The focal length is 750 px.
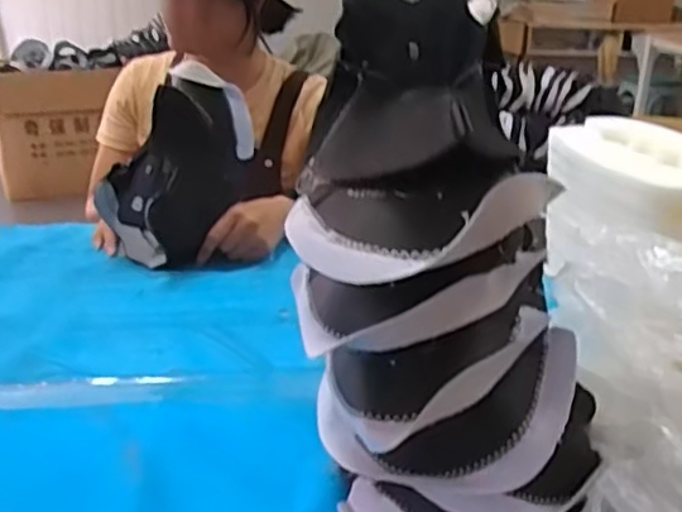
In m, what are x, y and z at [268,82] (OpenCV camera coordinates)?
(-0.130, -0.308, 1.334)

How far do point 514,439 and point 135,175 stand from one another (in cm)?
69.5

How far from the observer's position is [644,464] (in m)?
0.488

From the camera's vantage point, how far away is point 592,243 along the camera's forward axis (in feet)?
2.199

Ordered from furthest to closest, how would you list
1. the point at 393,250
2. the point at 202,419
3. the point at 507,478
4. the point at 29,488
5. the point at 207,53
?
the point at 207,53 → the point at 202,419 → the point at 29,488 → the point at 507,478 → the point at 393,250

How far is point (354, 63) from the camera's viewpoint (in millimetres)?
531

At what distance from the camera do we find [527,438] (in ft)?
1.692

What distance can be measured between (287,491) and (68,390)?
28.5cm

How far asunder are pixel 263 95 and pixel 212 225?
39.2cm

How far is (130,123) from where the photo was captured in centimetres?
134.6

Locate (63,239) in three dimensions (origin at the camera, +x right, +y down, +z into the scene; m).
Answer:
(-0.430, -0.026, 1.160)

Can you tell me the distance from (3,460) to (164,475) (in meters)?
0.143

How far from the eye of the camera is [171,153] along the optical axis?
1.005 m

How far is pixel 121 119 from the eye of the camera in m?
1.354

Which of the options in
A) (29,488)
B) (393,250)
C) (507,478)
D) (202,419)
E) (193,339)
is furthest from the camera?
(193,339)

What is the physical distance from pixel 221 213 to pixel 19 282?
0.288 meters

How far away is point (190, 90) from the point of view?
1.002 m

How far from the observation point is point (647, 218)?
0.850 m

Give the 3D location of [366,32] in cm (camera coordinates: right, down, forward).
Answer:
(1.8, -15.9, 53.3)

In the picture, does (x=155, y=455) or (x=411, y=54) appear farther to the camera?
(x=155, y=455)

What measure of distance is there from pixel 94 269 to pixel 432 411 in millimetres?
683

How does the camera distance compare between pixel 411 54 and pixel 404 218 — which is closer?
pixel 404 218

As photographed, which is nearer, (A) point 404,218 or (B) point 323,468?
(A) point 404,218
